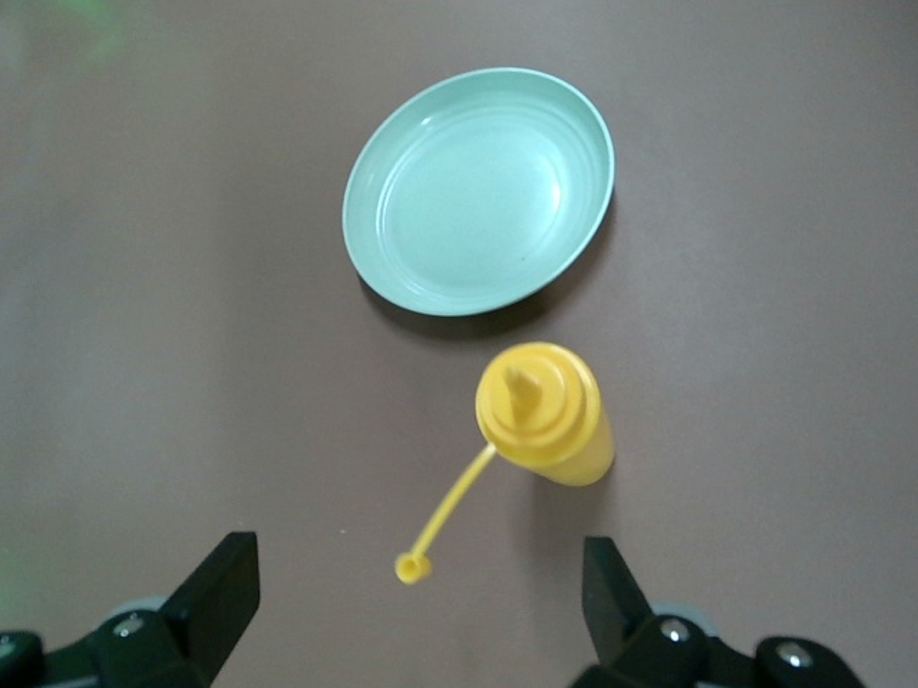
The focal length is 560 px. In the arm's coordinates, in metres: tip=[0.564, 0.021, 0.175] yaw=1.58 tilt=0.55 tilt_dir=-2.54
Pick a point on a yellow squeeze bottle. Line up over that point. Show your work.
Yellow squeeze bottle: at (540, 414)
Spot straight below the gripper: (541, 539)
Offset right in the picture ≈ 0.031 m
Offset up in the picture ≈ 0.043 m
Picture right, in the arm's axes = (cos(yaw), sin(yaw)) = (cos(1.58), sin(1.58)) = (-0.009, 1.000)
Picture up, in the arm's axes = (-sin(yaw), cos(yaw)) = (-1.000, -0.009)
Move = offset right * picture right + offset up * picture up = 0.031 * (-0.009, 1.000) + 0.043 * (-1.000, -0.009) = (-0.043, 0.031) m
Target = tip + move = (0.564, 0.021) + (-0.043, 0.031) = (0.521, 0.052) m
Length of the move = sqrt((-0.043)^2 + 0.031^2) = 0.053 m
Lined up to begin with (within 0.02 m)? 0.053 >= 0.02, so no
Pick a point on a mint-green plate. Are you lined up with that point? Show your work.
Mint-green plate: at (479, 192)
Spot straight below the gripper: (541, 539)
Offset right in the picture ≈ -0.030 m
Offset up in the picture ≈ 0.241 m
Picture right, in the arm's axes = (cos(yaw), sin(yaw)) = (cos(1.58), sin(1.58)) = (-0.009, 1.000)
Picture up, in the arm's axes = (-sin(yaw), cos(yaw)) = (-1.000, -0.009)
Move = offset right * picture right + offset up * picture up = -0.030 * (-0.009, 1.000) + 0.241 * (-1.000, -0.009) = (-0.241, -0.032) m
Target = tip + move = (0.564, 0.021) + (-0.241, -0.032) = (0.323, -0.011) m
Length of the move = sqrt((-0.241)^2 + (-0.032)^2) = 0.243 m
Lined up (within 0.02 m)? 0.243 >= 0.02, so no
